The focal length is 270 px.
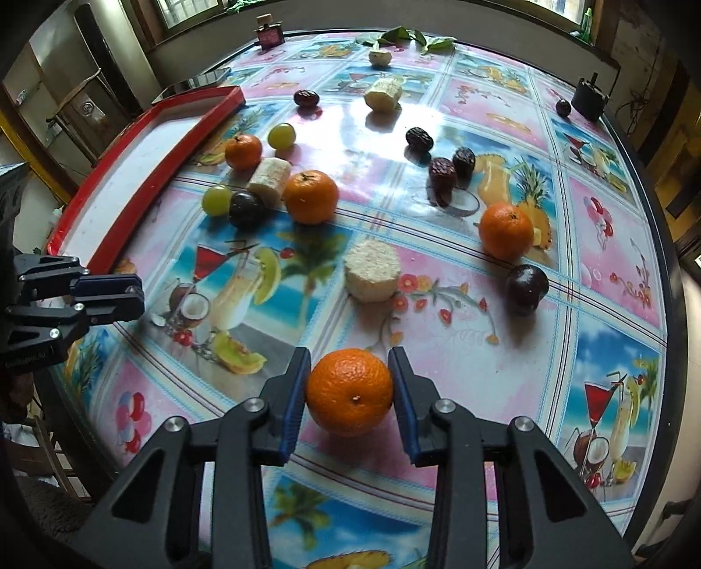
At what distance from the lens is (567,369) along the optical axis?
119mm

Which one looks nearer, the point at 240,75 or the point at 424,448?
the point at 424,448

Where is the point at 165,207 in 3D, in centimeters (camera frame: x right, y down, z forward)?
(-17.2, -7.7, 20.5)

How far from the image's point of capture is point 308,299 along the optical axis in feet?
0.51

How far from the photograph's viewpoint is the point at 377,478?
0.11m

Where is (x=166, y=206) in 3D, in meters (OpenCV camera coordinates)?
(-0.172, -0.078, 0.205)

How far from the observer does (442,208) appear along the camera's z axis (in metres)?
0.17

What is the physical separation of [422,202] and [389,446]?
15.3cm

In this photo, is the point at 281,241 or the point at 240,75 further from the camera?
the point at 240,75

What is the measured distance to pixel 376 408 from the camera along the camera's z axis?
0.09m

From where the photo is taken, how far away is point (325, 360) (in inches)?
4.10

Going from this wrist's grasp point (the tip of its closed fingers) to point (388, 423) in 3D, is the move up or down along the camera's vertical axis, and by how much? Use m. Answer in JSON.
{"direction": "down", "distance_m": 0.031}

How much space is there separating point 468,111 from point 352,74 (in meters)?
0.16

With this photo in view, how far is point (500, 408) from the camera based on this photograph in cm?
11.9

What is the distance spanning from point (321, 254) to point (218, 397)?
107 millimetres

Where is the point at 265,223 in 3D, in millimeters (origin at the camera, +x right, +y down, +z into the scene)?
(-58, -46, 180)

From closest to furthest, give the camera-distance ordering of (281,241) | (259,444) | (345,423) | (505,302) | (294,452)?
(259,444)
(345,423)
(294,452)
(505,302)
(281,241)

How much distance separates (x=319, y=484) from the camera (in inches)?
4.29

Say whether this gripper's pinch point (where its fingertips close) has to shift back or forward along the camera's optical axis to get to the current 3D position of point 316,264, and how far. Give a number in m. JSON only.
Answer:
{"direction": "forward", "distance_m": 0.035}

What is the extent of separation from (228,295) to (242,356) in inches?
1.67

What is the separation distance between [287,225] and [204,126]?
0.585ft

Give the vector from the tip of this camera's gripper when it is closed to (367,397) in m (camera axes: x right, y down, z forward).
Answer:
(0.006, 0.003, -0.037)

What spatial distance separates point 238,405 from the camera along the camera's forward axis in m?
0.07

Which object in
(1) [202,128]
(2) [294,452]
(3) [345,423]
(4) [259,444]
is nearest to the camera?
(4) [259,444]

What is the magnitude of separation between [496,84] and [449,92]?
0.10 metres

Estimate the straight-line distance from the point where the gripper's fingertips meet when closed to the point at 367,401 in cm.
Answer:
3.8

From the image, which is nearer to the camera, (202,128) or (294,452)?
(294,452)
